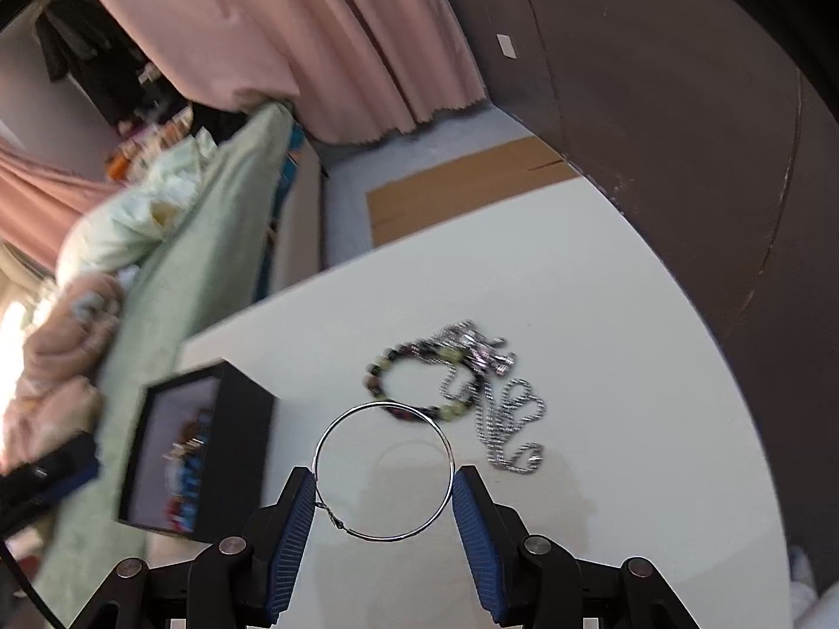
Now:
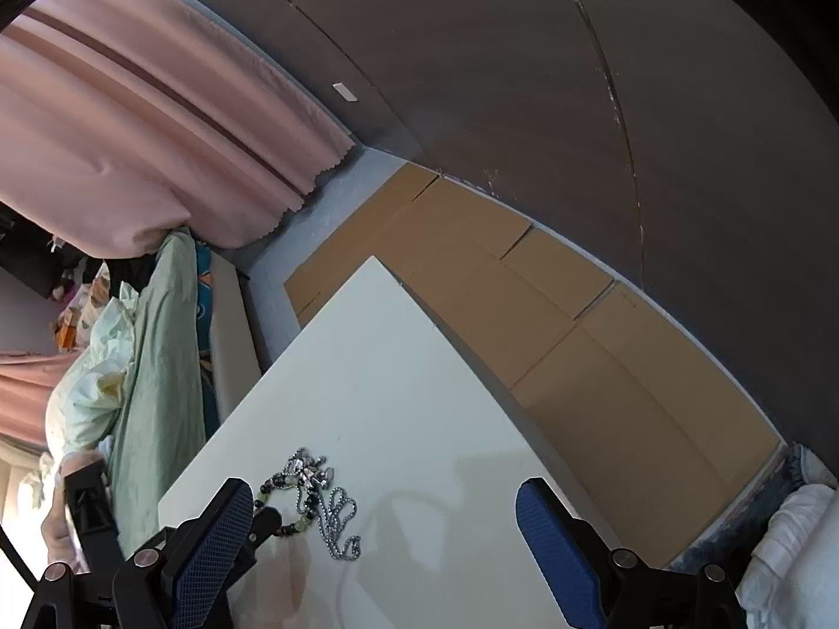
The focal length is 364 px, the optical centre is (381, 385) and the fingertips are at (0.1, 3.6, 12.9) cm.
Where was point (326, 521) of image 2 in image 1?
[491, 415]
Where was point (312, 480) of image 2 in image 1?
[486, 360]
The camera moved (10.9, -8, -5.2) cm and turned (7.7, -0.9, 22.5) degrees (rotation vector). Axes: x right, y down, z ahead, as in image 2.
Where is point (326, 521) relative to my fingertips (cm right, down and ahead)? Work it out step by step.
Same point in image 1: (491, 415)
Lens distortion: small
Corrected for the turn = (491, 415) rotated by (-7.7, 0.9, -22.5) degrees = (511, 417)
Parallax in x = 511 − 326 = 185 px
Pixels from centre = 511 − 381 = 130 px
Depth = (focal length × move right − pixels from centre × move ahead) / parallax = (364 × 10.9 − 130 × (-5.2)) / 185 = (3967.6 − (-676)) / 185 = 4643.6 / 185 = 25.1 cm
Right of the camera ≈ -4.0 cm
Down from the camera ≈ 10.0 cm
From the fingertips = (right, down, depth) − fingertips = (-4.0, 10.0, 25.1) − (0.1, 3.6, 12.9) = (-4.1, 6.4, 12.2) cm
Would the fingertips close on that exact spot? no
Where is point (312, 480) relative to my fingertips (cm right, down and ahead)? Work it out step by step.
Same point in image 1: (486, 360)
Lens distortion: small
Corrected for the turn = (486, 360) rotated by (-7.7, 0.9, -22.5) degrees = (483, 368)
Parallax in x = 483 − 312 = 171 px
Pixels from centre = 483 − 381 = 102 px
Depth = (focal length × move right − pixels from centre × move ahead) / parallax = (364 × 10.9 − 102 × (-5.2)) / 171 = (3967.6 − (-530.4)) / 171 = 4498 / 171 = 26.3 cm
Right of the camera ≈ -5.2 cm
Down from the camera ≈ 7.2 cm
From the fingertips = (right, down, depth) − fingertips = (-5.2, 7.2, 26.3) − (0.1, 3.6, 12.9) = (-5.3, 3.6, 13.4) cm
Would the fingertips close on that exact spot? no
